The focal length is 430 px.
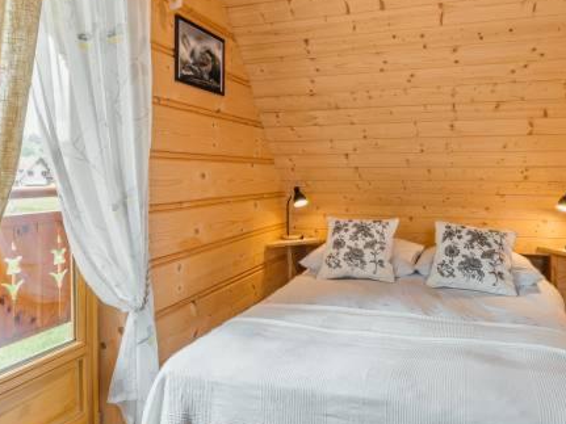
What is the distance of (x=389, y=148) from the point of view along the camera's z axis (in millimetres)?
2959

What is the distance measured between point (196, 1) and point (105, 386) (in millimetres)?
1940

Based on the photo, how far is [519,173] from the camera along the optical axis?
2.79 m

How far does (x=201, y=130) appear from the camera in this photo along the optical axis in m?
2.37

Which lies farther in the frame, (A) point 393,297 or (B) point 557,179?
(B) point 557,179

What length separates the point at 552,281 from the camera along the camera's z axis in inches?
114

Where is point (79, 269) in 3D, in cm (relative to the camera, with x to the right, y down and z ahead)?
(-79, 22, 175)

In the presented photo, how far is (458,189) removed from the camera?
3.01m

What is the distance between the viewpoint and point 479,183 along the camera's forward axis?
293cm

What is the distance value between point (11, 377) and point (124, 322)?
0.43m

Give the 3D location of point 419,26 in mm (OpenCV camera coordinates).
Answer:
(764, -1035, 2300)

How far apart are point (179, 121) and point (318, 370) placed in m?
1.38

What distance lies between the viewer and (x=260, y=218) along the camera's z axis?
10.3 ft

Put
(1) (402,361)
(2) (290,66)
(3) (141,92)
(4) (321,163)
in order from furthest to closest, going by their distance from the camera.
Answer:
(4) (321,163) > (2) (290,66) > (3) (141,92) > (1) (402,361)

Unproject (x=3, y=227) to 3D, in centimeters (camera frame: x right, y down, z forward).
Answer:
(-98, 5, 158)

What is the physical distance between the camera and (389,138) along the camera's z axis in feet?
9.51

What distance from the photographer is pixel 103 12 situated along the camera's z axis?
1.60 m

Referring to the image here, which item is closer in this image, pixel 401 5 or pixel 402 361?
pixel 402 361

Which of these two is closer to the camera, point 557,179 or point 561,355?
point 561,355

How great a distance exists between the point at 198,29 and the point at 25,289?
1488 millimetres

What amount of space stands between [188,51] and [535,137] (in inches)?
84.2

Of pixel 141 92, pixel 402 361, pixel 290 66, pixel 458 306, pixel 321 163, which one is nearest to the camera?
pixel 402 361

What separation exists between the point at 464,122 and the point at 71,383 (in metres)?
2.54
